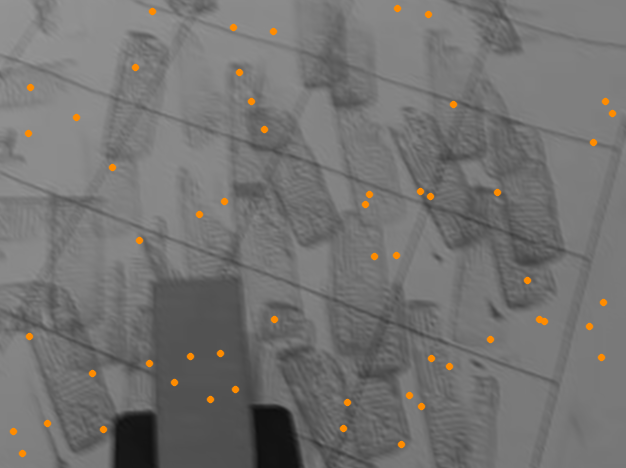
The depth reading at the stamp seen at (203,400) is 0.17 m.
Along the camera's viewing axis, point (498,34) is 0.23 m out.
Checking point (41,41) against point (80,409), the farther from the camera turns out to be point (41,41).
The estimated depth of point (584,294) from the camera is 0.20 m.
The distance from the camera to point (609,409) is 0.19 m.
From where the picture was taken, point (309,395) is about 0.18 m away.
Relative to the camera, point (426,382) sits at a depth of 0.19 m.
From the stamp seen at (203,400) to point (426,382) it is 0.05 m.
